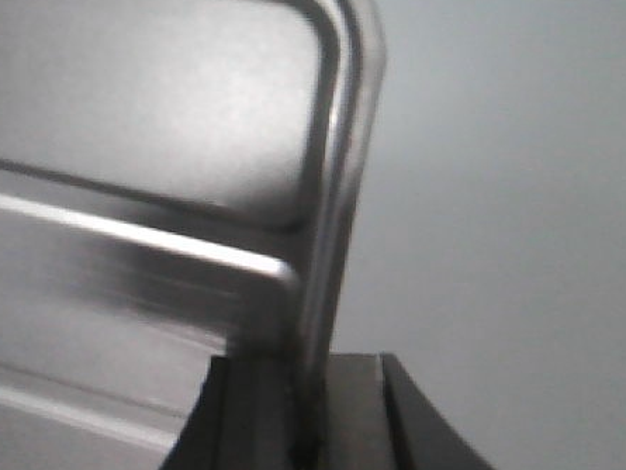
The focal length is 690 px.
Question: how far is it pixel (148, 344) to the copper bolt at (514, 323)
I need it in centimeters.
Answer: No copper bolt in view.

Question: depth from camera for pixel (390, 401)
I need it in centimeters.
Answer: 10.3cm.

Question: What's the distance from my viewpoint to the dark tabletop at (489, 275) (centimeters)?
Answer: Not in view.

